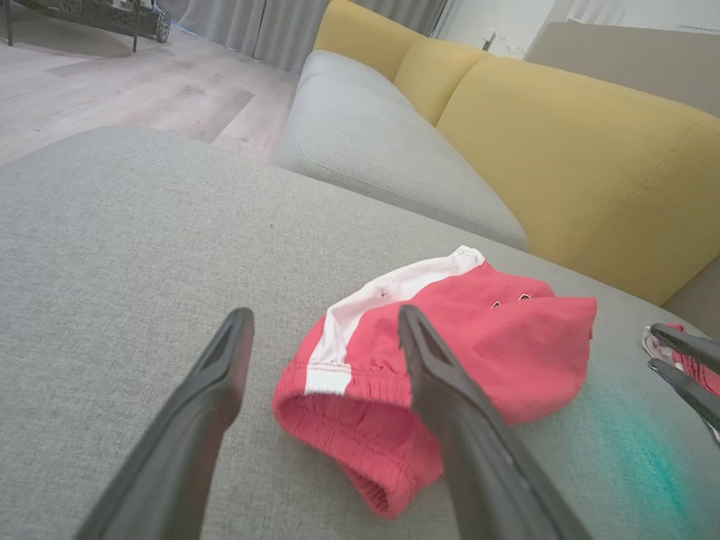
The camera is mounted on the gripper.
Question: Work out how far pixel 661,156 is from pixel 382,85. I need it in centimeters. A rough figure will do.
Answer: It's about 132 cm.

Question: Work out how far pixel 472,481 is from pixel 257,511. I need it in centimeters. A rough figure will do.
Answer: It's about 14 cm.

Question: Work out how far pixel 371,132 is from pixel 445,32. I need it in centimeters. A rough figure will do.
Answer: It's about 241 cm.

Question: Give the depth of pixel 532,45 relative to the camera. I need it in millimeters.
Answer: I'd estimate 1665 mm.

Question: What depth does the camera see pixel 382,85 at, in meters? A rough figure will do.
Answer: 1.73 m from the camera.

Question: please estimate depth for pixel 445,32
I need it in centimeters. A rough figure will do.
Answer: Approximately 269 cm.

